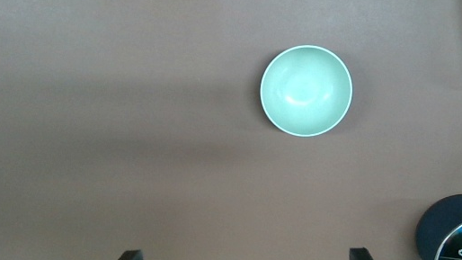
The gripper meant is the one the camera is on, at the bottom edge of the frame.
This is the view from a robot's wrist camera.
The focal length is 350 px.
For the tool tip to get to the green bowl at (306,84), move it seven centimetres to the right, eight centimetres up and forty centimetres forward.
